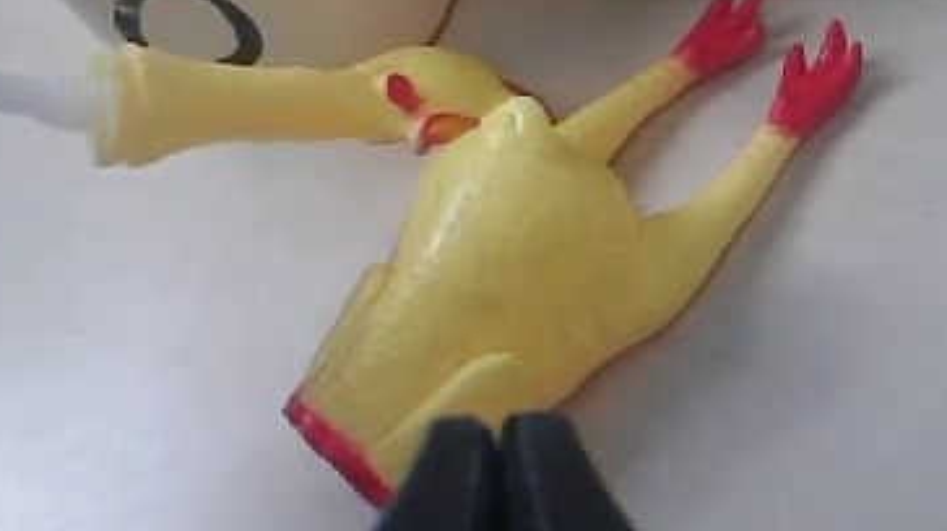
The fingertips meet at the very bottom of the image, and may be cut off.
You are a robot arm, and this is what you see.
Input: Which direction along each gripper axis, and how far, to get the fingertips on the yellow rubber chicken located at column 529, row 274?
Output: 1.2 cm right; 8.4 cm down; 23.0 cm forward.
